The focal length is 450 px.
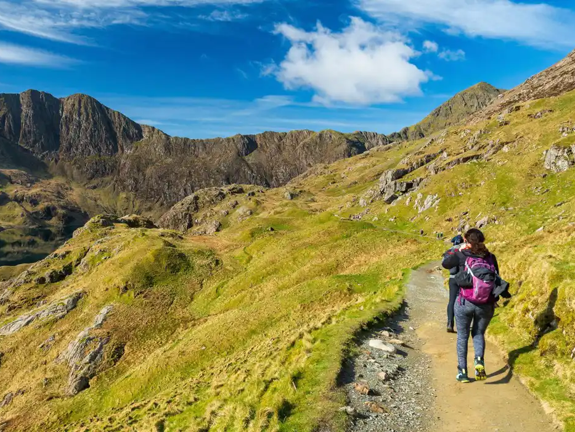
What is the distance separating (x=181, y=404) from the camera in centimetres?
2092

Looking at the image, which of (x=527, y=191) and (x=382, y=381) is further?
(x=527, y=191)

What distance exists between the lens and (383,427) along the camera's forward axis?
44.1 feet

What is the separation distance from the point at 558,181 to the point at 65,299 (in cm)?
8175

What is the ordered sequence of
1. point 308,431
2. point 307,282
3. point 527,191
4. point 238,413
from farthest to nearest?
point 527,191 > point 307,282 > point 238,413 > point 308,431

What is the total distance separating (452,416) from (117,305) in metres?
46.9

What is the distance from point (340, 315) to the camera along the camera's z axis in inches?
979

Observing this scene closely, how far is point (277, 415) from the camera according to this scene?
47.5 ft

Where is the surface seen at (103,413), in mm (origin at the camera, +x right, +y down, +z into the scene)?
(-13521, 14385, 31027)

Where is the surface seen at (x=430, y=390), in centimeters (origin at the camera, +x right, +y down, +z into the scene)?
(426, 550, 1535)

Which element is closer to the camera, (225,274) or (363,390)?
(363,390)

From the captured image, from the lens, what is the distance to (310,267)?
47915 millimetres

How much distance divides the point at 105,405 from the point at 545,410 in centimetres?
3010

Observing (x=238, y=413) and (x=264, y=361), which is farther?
(x=264, y=361)

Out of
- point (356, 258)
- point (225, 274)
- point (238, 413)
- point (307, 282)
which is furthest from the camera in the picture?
point (225, 274)

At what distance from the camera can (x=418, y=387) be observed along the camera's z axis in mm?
15691

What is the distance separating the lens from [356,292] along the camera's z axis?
114 feet

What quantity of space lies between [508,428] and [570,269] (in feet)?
31.1

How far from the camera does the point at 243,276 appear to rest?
54088mm

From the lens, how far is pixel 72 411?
33.8m

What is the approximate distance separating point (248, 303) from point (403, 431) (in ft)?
106

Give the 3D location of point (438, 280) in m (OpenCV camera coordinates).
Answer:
(10.19, 4.58, 34.79)

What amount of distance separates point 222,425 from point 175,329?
106ft
